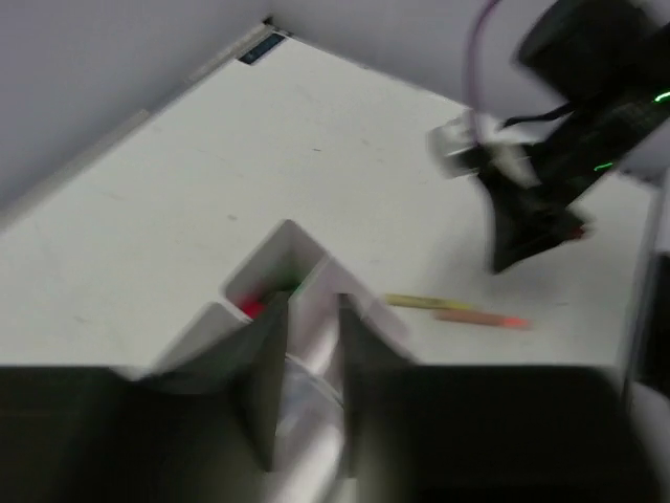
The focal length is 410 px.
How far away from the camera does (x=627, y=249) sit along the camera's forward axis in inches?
21.11

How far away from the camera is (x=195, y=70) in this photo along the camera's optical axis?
69.0 cm

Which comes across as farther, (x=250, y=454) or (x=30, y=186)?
(x=30, y=186)

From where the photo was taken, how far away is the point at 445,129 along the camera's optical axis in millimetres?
320

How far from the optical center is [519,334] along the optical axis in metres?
0.463

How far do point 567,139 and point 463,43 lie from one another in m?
0.425

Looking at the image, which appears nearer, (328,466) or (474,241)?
(328,466)

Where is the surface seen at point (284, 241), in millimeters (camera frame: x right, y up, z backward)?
(-39, 13, -377)

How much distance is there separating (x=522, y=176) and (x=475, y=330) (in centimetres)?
20.1

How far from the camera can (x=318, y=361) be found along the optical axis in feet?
1.415

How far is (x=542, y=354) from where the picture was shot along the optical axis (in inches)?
17.79

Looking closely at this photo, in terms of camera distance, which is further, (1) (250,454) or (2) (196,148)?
(2) (196,148)

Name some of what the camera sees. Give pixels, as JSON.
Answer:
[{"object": "clear tube", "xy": [307, 393]}]

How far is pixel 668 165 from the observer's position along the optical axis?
633 millimetres

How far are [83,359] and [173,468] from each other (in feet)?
1.464

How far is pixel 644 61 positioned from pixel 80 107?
0.609 m

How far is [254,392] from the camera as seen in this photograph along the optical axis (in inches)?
3.07

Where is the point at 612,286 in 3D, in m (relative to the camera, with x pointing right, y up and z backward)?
(0.355, -0.039, -0.504)
